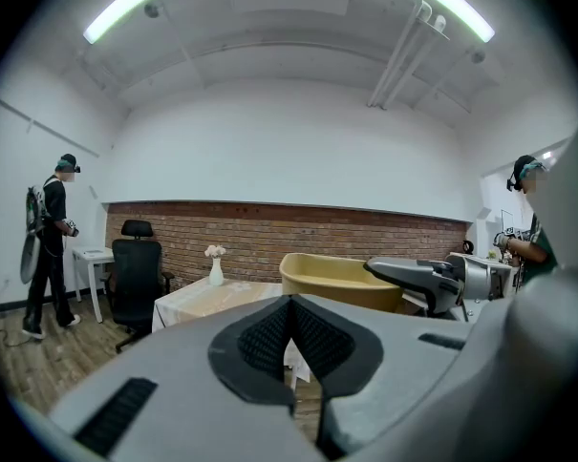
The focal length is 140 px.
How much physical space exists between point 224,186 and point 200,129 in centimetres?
84.3

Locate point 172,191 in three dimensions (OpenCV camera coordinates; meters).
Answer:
(-1.221, -0.407, 1.236)

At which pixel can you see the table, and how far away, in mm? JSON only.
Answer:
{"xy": [208, 300], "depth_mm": 745}

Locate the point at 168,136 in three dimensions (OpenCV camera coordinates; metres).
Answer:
(-1.489, -1.164, 1.259)

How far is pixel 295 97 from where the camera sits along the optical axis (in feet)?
4.260

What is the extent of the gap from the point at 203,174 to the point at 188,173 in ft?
0.600

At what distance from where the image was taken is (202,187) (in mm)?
1240

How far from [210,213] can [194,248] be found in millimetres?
414

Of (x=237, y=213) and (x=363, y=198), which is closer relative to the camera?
(x=363, y=198)

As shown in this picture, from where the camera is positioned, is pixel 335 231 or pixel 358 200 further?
pixel 335 231

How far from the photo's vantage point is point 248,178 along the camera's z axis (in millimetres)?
1250

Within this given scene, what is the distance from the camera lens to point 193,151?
4.113 ft

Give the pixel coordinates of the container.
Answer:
(334, 281)

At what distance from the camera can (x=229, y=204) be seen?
1.382 meters

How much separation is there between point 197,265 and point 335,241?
143.9 centimetres

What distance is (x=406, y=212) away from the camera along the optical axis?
4.129 ft

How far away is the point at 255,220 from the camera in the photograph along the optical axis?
137.7 centimetres

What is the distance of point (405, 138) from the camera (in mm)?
1302
